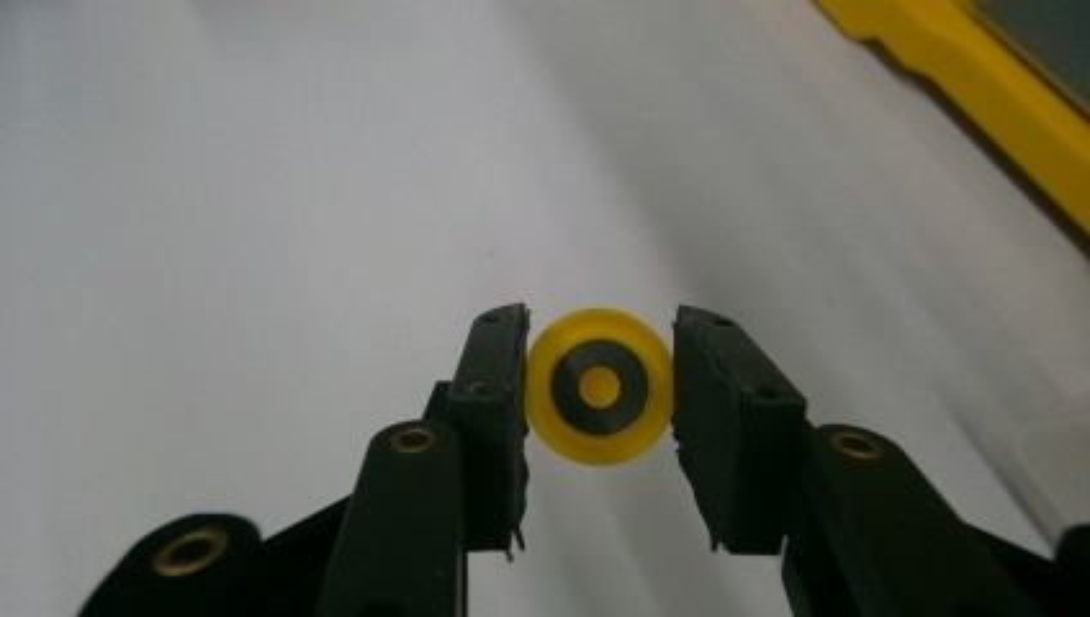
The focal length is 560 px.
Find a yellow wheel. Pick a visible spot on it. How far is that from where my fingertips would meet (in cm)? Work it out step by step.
Where the fingertips would meet: pixel (588, 341), depth ~ 11.2 cm
Yellow wheel: pixel (600, 374), depth ~ 8.8 cm
Ahead = object depth - fingertip depth = 8.8 - 11.2 = -2.4 cm
Right of the fingertips ~ 0.0 cm
Down from the fingertips ~ 0.4 cm
Total distance = sqrt(ahead**2 + right**2 + down**2) = sqrt((-2.4)**2 + 0.0**2 + 0.4**2) = 2.4 cm
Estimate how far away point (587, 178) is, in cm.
18.6
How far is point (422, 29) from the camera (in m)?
0.215
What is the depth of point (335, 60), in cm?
20.9
